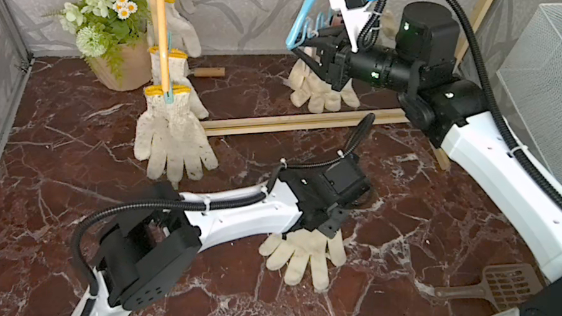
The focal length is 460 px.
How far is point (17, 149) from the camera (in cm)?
104.6
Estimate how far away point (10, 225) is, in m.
0.931
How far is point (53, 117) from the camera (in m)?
1.104
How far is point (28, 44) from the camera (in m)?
1.238
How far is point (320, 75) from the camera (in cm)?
67.8
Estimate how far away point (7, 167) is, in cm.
101.4
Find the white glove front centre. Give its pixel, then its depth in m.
(178, 26), 0.899 m
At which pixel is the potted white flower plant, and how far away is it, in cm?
(106, 14), 89.1 cm
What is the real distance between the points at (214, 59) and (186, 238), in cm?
77.6
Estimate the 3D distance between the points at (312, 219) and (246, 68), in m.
0.626
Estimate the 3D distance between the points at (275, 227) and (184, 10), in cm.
57.9
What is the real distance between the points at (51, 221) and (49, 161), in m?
0.150
